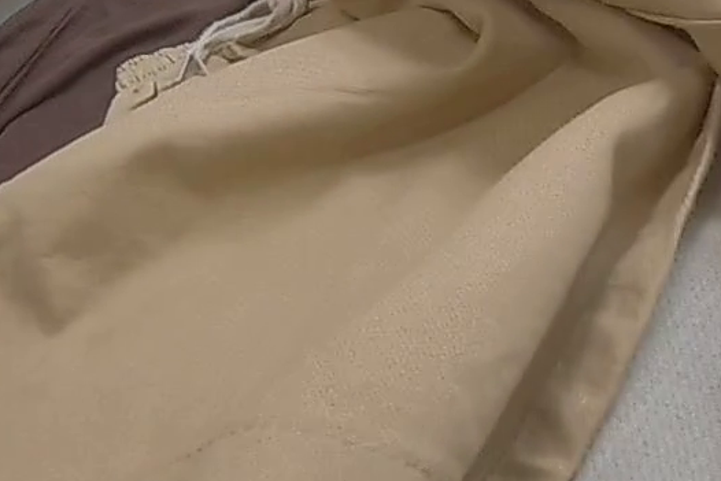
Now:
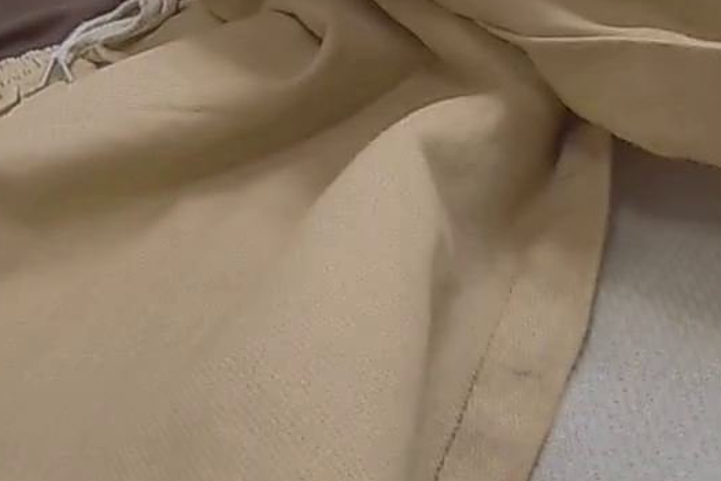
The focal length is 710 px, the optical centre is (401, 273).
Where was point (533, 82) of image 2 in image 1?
[695, 65]
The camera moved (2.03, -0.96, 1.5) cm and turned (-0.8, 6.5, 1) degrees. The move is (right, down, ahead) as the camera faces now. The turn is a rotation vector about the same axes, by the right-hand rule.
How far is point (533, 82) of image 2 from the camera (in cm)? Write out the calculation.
Same point in image 1: (695, 65)
Lens distortion: too large to triangulate
Depth by eye: about 13.5 cm
